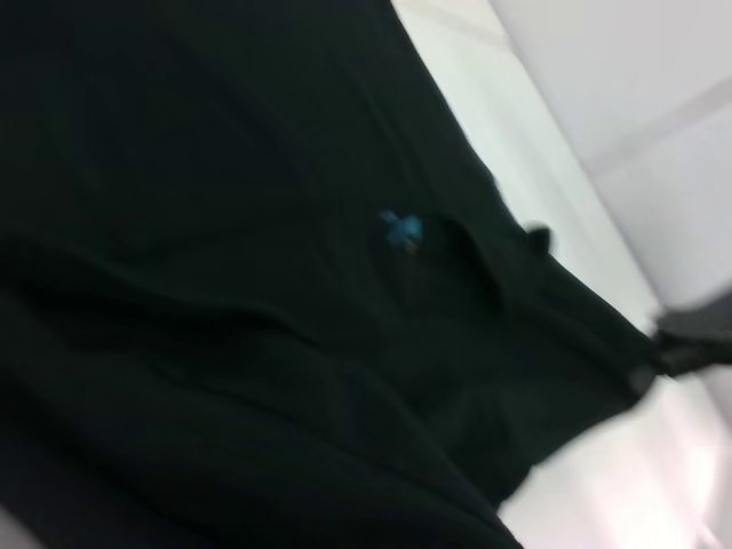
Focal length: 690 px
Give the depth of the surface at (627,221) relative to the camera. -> Approx. 89.0 centimeters
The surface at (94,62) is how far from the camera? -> Approx. 29.9 centimeters
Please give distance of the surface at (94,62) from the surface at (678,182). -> Approx. 74.8 centimeters
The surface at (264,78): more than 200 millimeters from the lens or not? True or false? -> True
